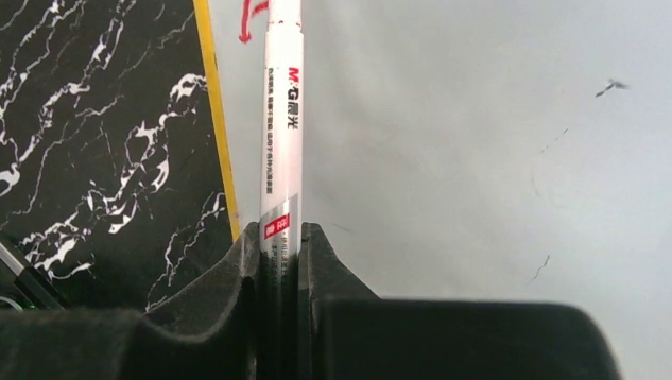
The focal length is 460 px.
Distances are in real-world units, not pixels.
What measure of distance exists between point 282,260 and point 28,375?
0.078 m

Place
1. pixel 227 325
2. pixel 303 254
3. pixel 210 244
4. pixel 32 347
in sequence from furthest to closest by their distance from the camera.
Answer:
pixel 210 244 > pixel 303 254 > pixel 227 325 > pixel 32 347

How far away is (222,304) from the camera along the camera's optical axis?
0.079 m

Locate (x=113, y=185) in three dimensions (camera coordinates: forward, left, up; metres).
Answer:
(0.375, 0.188, 0.004)

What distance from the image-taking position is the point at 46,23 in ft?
1.298

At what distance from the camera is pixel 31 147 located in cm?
39.0

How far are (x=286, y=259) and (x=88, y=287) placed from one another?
0.336 meters

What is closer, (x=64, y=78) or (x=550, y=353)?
(x=550, y=353)

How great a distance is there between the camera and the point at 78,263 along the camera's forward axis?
37.6 cm

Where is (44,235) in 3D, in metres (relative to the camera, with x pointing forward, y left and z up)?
(0.383, 0.254, -0.039)

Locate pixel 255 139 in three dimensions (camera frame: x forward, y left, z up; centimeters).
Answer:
(20.6, 3.7, 2.3)

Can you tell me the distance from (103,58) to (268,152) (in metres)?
0.348

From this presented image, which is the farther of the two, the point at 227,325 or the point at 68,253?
the point at 68,253

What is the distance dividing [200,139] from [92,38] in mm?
140

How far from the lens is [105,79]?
0.382 metres

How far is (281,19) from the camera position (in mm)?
109

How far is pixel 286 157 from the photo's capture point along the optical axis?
0.357ft

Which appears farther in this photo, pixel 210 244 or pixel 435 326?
pixel 210 244

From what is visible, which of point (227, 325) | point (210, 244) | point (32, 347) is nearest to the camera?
point (32, 347)

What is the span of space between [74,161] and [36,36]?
0.410ft

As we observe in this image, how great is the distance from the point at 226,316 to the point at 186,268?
31.0 cm

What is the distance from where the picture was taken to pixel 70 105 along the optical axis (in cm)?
38.6

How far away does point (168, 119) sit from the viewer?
14.61 inches
